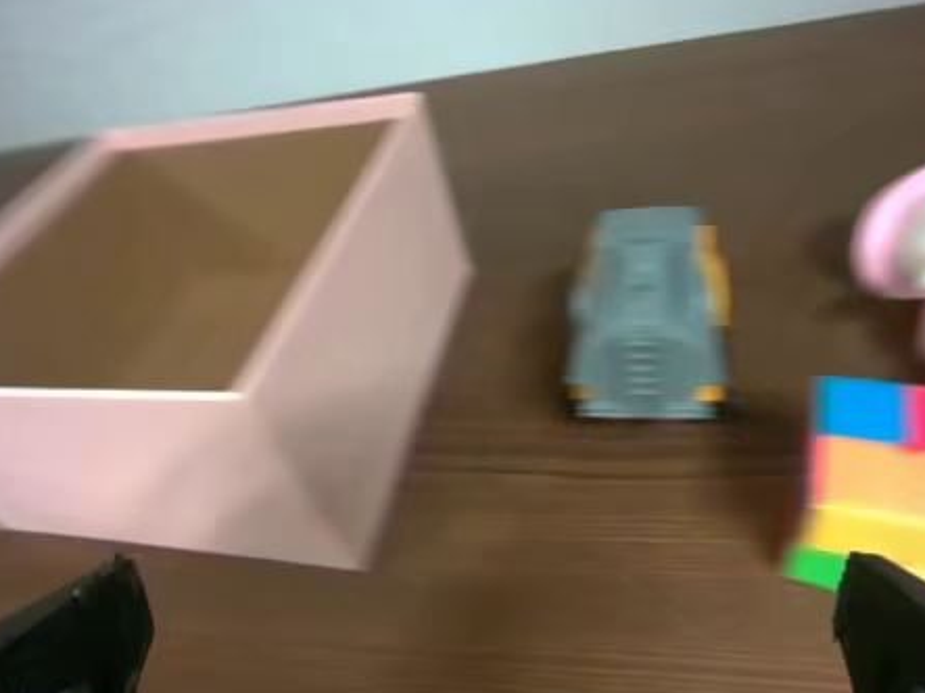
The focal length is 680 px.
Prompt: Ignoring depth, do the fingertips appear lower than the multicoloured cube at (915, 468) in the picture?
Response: yes

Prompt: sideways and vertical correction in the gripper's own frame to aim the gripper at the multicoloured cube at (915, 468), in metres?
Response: 0.122 metres right and 0.037 metres down

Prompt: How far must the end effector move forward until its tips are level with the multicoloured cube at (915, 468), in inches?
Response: 3.4 inches

